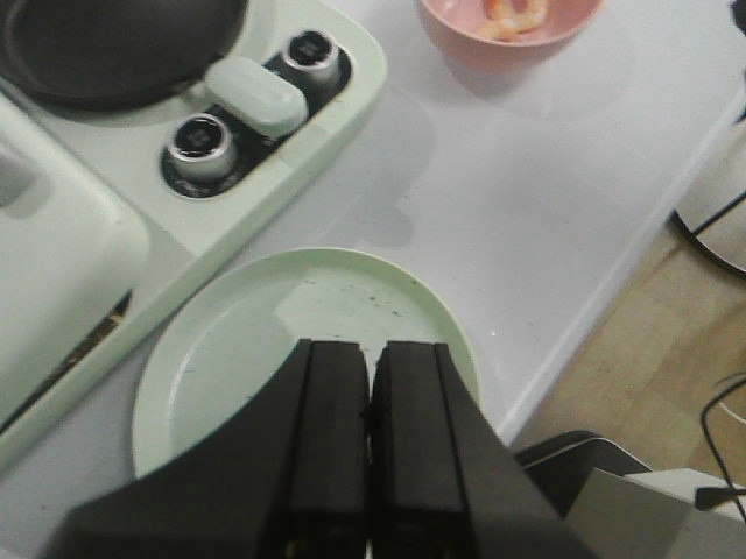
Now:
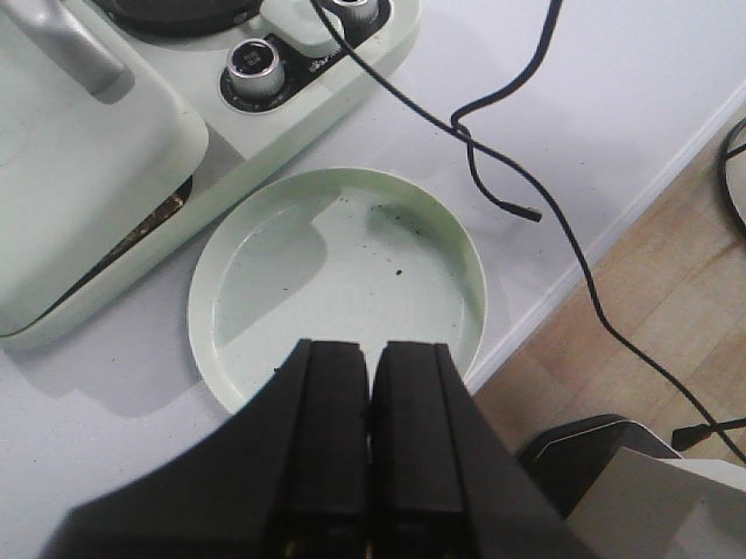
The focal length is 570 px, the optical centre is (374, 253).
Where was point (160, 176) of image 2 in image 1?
[93, 299]
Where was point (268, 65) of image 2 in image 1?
[217, 145]
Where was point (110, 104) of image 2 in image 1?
[23, 218]
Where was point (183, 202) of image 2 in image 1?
[121, 317]
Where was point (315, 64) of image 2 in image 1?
[271, 139]
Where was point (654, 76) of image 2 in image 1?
[626, 122]
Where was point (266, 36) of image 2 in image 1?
[212, 107]
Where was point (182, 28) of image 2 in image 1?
[108, 100]
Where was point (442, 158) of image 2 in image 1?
[414, 226]
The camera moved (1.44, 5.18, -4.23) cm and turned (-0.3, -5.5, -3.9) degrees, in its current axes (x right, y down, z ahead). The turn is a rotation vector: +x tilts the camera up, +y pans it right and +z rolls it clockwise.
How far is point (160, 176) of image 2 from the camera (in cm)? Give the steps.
Same point in image 1: (93, 299)
Lens distortion: small
Without the rotation = (93, 299) rotated by (0.3, 5.5, 3.9) degrees = (156, 278)
Parallax in y = 278 - 176 = 102 px
Pixels from centre = 278 - 253 = 25 px
Depth = (focal length * move down - pixels from centre * move ahead) / parallax = (570 * 5.18 - 25 * (-4.23)) / 102 = (2952.6 - (-105.75)) / 102 = 3058.35 / 102 = 30.0 cm
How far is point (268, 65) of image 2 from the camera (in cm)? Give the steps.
Same point in image 1: (217, 145)
Lens distortion: small
Without the rotation = (217, 145) rotated by (0.3, 5.5, 3.9) degrees = (282, 136)
Parallax in y = 136 - 65 = 71 px
Pixels from centre = 136 - 253 = -117 px
Depth = (focal length * move down - pixels from centre * move ahead) / parallax = (570 * 5.18 - (-117) * (-4.23)) / 71 = (2952.6 - 494.91) / 71 = 2457.69 / 71 = 34.6 cm
